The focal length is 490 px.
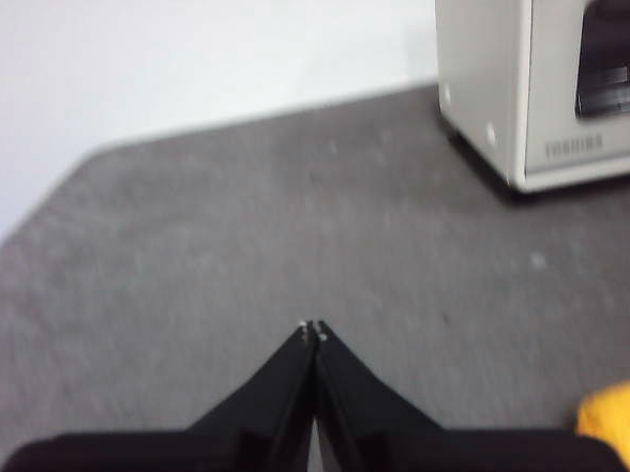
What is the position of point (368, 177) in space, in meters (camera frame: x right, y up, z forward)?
(0.054, 0.060, 0.496)

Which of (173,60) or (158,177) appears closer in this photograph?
(158,177)

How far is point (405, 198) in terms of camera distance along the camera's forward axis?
0.442m

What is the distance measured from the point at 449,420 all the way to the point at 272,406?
0.184 m

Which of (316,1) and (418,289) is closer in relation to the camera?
(418,289)

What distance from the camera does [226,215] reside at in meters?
0.480

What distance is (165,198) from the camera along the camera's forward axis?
21.35 inches

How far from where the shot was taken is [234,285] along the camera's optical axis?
0.377m

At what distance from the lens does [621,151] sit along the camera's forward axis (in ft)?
1.178

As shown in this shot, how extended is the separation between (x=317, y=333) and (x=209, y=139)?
62.2cm

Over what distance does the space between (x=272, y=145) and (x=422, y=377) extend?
0.423 metres

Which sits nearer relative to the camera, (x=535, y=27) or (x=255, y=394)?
(x=255, y=394)

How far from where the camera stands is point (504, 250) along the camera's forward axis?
350 millimetres

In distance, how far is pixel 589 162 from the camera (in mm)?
362

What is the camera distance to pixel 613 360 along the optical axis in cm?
25.6

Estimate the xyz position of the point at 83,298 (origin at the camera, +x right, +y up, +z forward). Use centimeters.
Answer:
(-19.1, -5.1, 40.2)

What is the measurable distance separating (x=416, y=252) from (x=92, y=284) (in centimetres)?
27.3

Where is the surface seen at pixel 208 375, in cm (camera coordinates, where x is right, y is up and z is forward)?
(-6.6, -8.6, 30.0)

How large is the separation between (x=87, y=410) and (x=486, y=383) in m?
0.233

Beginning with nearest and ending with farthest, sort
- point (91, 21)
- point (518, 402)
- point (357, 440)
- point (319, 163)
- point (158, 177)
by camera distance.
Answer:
point (357, 440) < point (518, 402) < point (319, 163) < point (158, 177) < point (91, 21)

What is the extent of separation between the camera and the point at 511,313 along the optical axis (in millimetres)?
298

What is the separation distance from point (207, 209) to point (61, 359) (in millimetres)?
207

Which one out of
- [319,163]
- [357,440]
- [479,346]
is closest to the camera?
[357,440]
